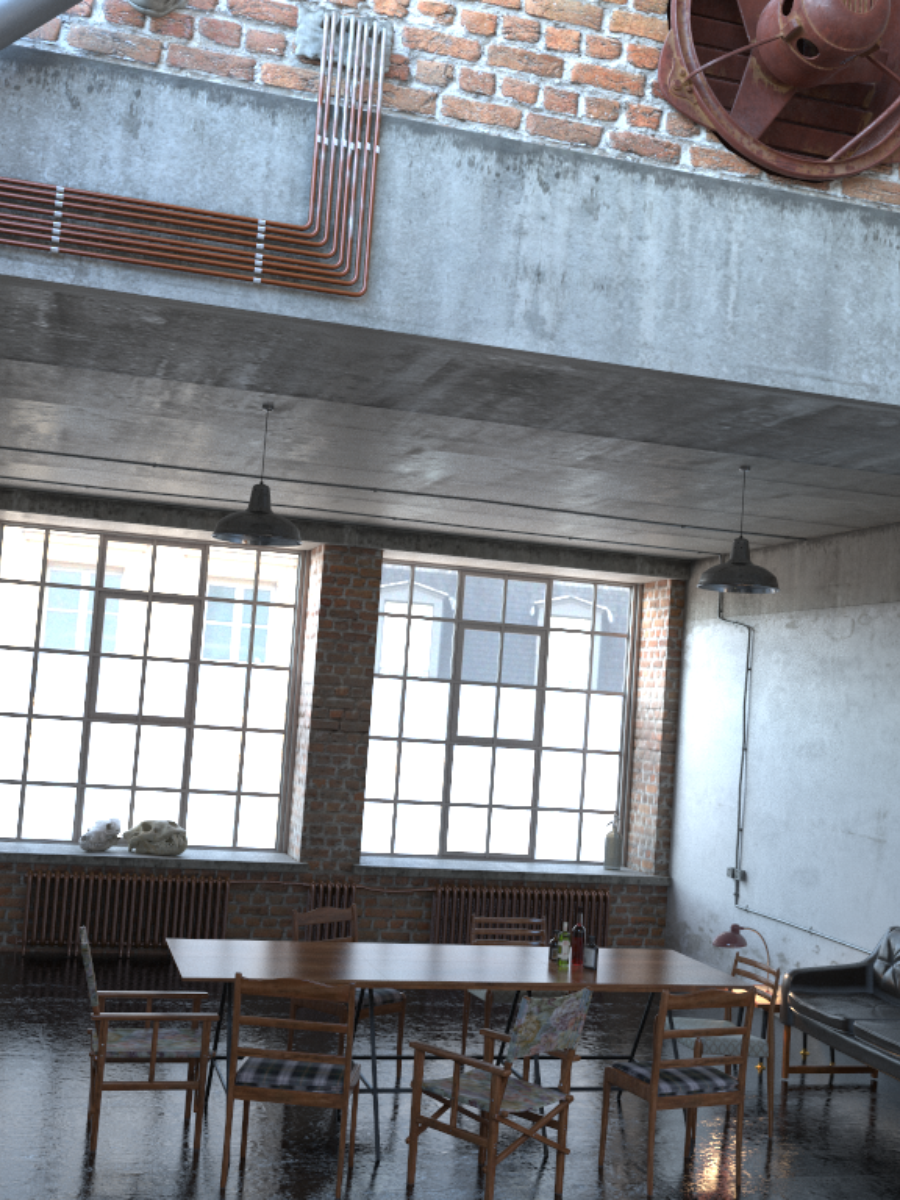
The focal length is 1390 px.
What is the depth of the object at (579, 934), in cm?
791.3
